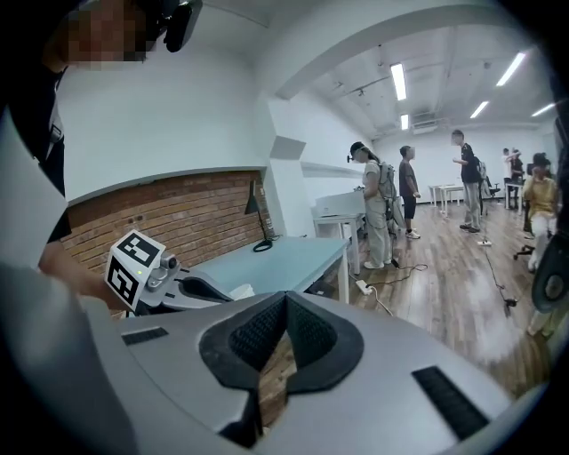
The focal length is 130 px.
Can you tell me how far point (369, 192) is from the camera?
1297mm

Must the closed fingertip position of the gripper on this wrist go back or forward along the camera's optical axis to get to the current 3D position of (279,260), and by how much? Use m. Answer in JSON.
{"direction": "forward", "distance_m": 0.603}

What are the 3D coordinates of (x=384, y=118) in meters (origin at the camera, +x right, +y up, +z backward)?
(3.134, 3.433, -2.983)

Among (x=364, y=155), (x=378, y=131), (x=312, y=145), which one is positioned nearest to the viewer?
(x=364, y=155)

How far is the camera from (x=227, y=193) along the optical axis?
3.552 ft

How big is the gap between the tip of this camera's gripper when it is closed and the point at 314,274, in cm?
46.2

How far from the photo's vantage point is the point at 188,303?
14.3 centimetres

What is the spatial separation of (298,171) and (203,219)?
3.437 feet

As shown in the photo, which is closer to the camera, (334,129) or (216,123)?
(216,123)

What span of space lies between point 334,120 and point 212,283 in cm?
342.9

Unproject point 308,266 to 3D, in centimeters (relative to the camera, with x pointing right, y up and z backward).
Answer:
(9.8, -17.7, -57.7)

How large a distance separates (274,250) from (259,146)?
967 millimetres

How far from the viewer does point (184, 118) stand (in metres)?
0.689

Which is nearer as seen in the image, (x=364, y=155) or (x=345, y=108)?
(x=364, y=155)

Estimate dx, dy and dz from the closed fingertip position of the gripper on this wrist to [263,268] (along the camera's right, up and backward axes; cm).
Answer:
(-10.5, -16.1, -54.6)

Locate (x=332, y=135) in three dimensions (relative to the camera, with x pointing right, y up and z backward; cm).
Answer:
(87.3, 172.4, -218.1)

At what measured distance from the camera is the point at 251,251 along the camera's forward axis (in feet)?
3.157

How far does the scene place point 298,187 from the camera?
1381mm

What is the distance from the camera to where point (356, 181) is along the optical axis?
3.210 meters

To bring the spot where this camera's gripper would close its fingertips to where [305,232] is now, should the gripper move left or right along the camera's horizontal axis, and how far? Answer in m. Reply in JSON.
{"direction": "right", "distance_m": 0.217}

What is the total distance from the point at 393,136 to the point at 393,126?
52.4cm

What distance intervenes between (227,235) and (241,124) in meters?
1.002

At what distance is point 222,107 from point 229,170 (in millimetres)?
592

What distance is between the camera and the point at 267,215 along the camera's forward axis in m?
1.356

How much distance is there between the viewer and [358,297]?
117.8 cm

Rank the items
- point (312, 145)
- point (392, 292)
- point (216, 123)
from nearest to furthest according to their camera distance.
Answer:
point (216, 123)
point (392, 292)
point (312, 145)

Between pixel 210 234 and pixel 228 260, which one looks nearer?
pixel 228 260
